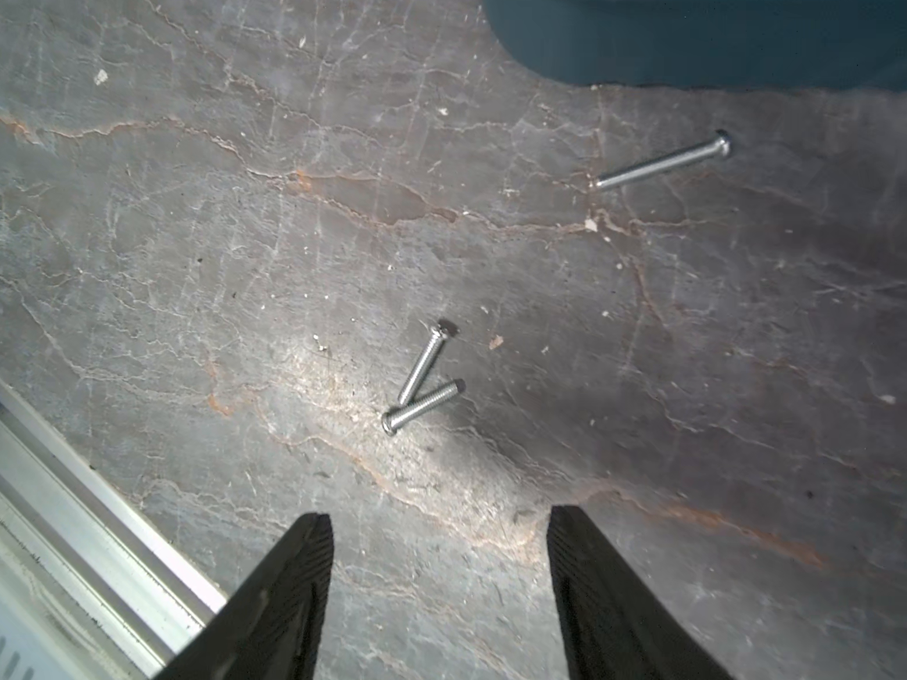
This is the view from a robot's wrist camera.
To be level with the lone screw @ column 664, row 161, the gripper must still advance 85 millimeters.
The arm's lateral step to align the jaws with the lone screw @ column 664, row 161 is 78 millimeters right.
